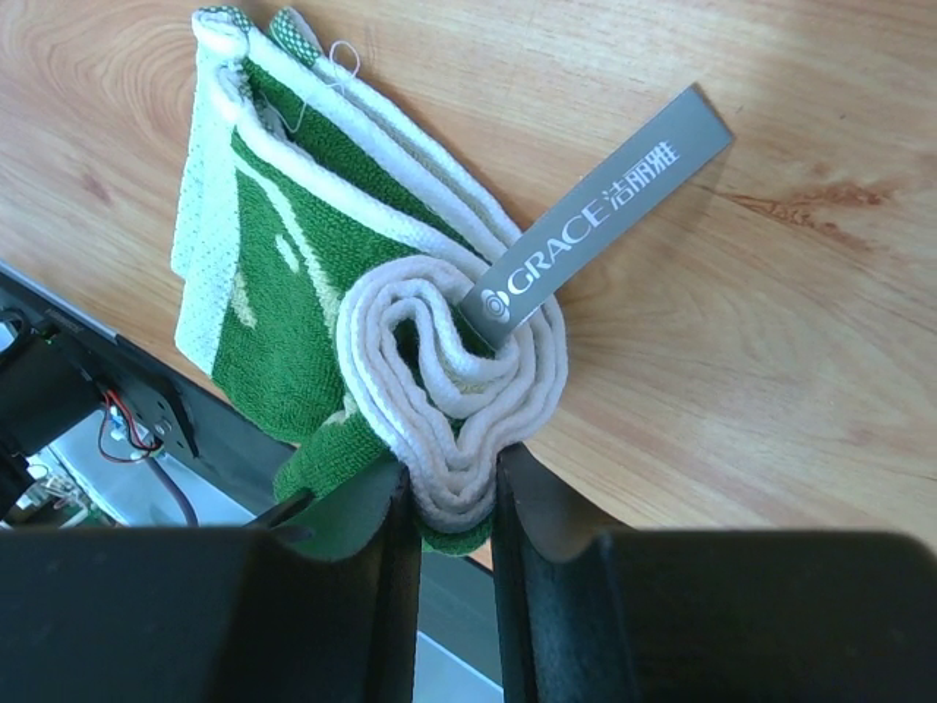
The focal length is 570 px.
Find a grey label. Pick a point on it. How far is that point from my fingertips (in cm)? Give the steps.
Where the fingertips would meet: pixel (457, 426), depth: about 14.9 cm
Grey label: pixel (675, 145), depth: about 9.8 cm
Ahead = object depth - fingertip depth = 9.8 - 14.9 = -5.1 cm
Right of the fingertips: about 3.8 cm
Down from the fingertips: about -5.6 cm
Distance = sqrt(ahead^2 + right^2 + down^2) = sqrt((-5.1)^2 + 3.8^2 + (-5.6)^2) = 8.5 cm
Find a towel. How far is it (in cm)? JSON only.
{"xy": [337, 235], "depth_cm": 13.2}
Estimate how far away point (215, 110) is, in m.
0.14
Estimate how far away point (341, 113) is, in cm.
12.8
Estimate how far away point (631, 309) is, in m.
0.13
